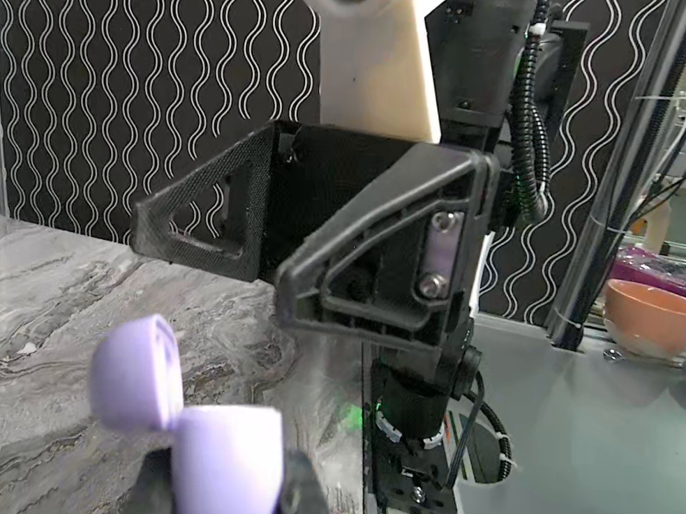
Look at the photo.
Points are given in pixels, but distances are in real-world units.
the spot at pixel (499,330) distance from the spot at pixel (559,179) - 22.6 cm
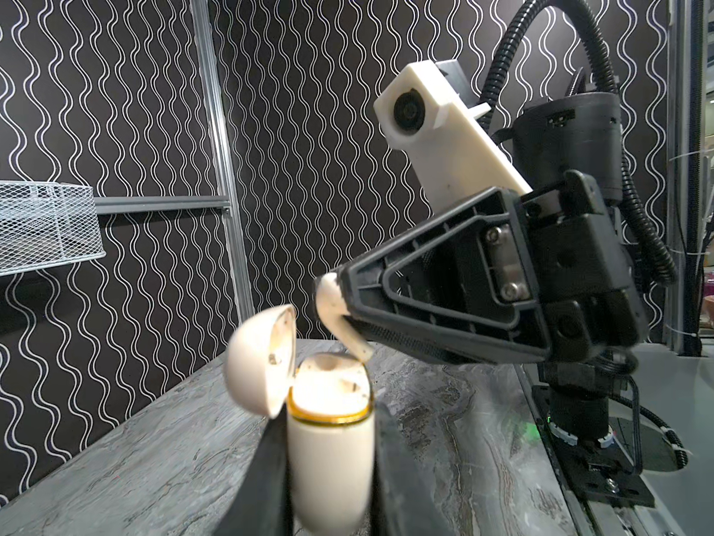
the spot at pixel (323,30) distance from the spot at pixel (331,427) - 86.7 cm
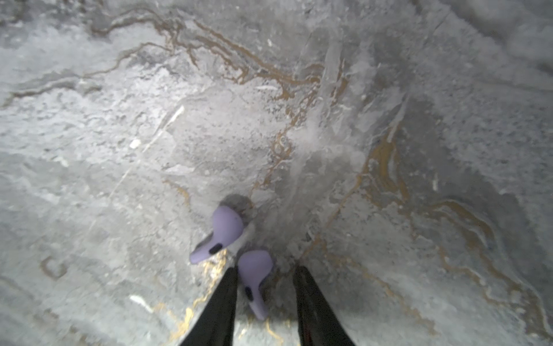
the spot at pixel (229,134) distance from the spot at pixel (51,292) - 12.7 cm
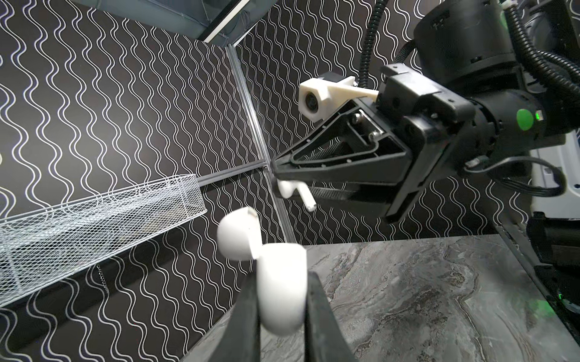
the spot at pixel (465,34) distance from the spot at pixel (117,135) - 72.5 cm
